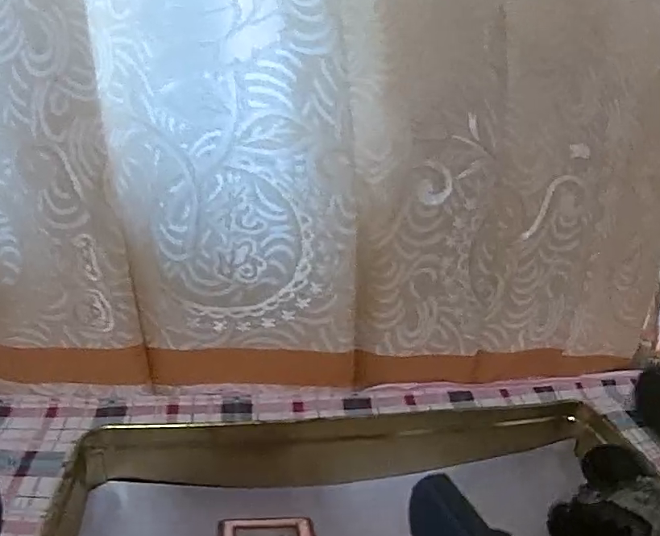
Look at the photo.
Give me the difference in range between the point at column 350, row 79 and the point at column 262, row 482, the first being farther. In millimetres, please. 64 mm
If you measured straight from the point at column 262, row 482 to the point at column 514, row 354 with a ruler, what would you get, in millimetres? 247 mm
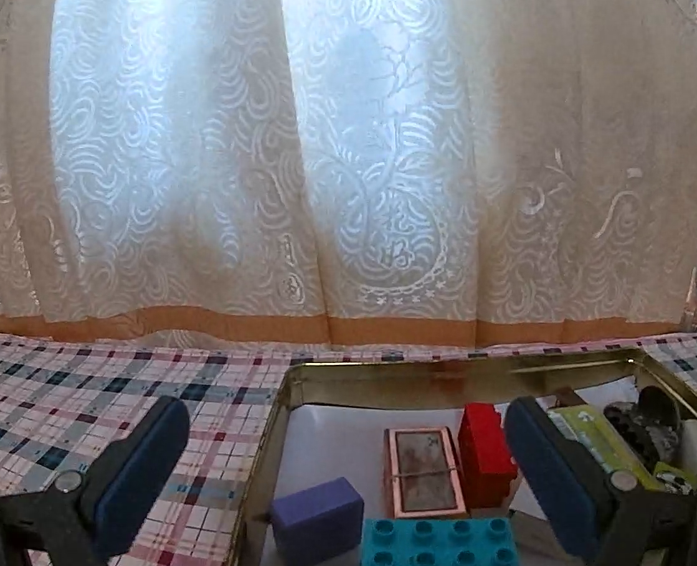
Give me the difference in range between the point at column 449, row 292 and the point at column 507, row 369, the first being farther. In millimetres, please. 95 mm
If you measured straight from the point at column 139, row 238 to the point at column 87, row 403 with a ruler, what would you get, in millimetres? 181 mm
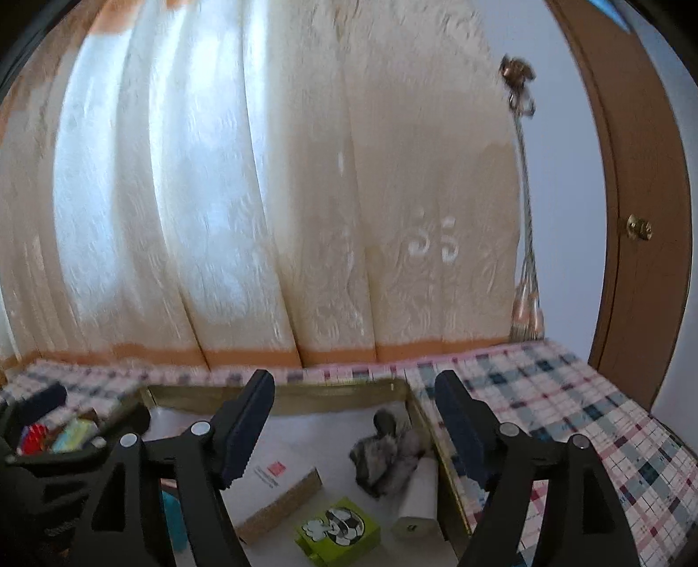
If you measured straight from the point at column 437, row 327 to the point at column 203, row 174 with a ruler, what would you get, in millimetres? 347 mm
